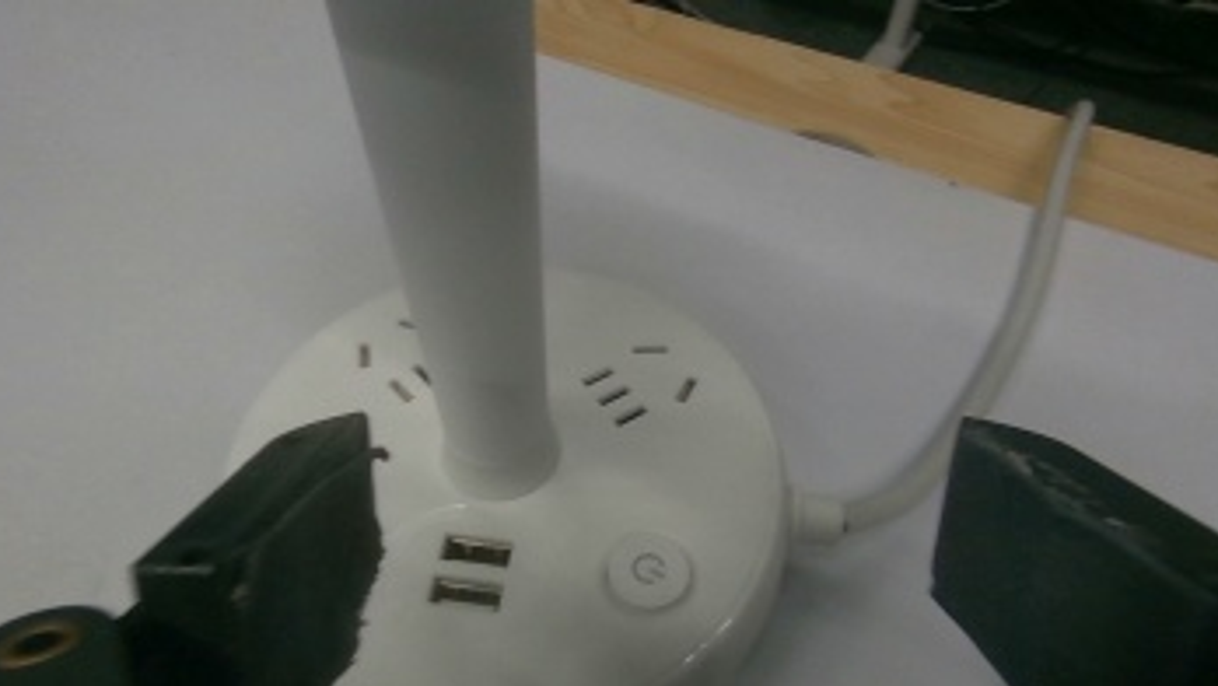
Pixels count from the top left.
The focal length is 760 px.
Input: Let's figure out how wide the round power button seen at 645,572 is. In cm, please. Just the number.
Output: 1.5
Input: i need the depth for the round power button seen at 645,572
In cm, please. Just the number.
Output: 14.0
